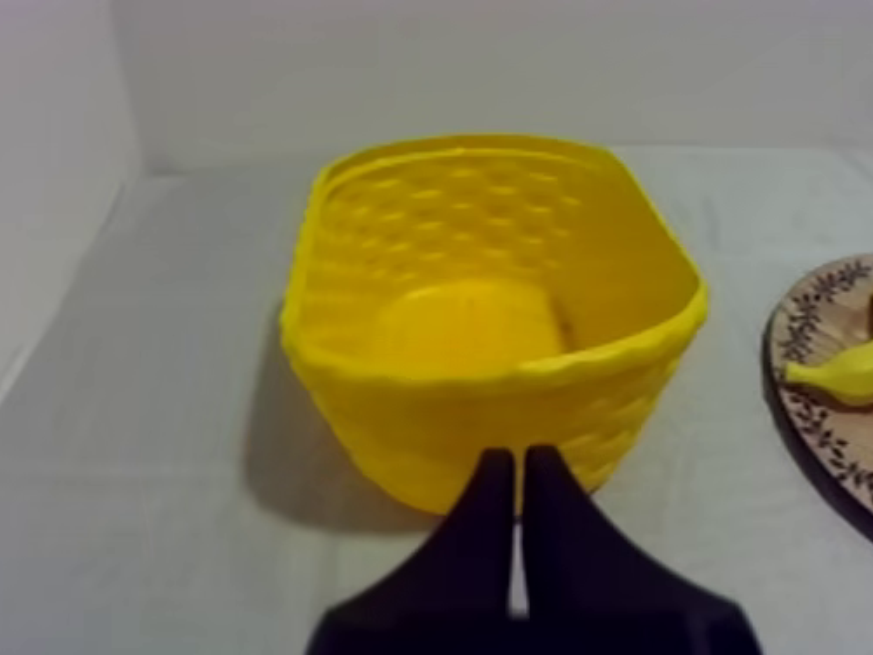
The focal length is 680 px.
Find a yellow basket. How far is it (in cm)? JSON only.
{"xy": [495, 307], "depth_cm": 46.8}
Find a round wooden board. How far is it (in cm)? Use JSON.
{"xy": [865, 445], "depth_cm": 35.2}
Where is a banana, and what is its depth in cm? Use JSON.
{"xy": [861, 377], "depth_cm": 36.1}
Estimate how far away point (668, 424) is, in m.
0.386
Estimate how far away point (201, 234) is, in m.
0.562
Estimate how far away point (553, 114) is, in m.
0.667
